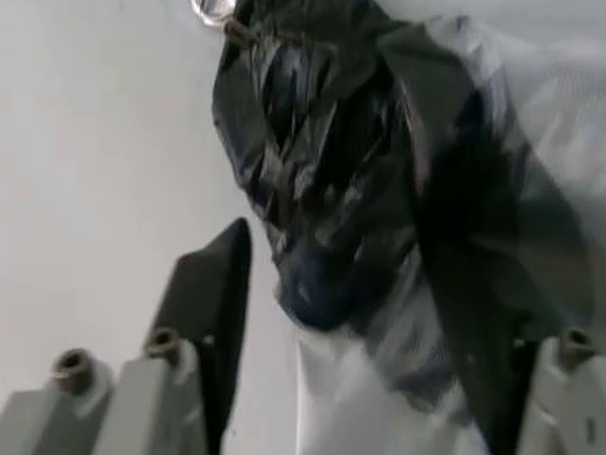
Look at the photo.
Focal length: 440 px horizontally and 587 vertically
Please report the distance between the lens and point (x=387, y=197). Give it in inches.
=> 4.5in.
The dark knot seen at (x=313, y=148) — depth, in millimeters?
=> 116mm.
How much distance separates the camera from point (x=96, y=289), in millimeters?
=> 250mm.
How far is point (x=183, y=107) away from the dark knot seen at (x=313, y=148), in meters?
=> 0.093m.
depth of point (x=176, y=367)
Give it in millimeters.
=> 86mm.
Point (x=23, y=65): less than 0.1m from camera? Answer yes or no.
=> No.
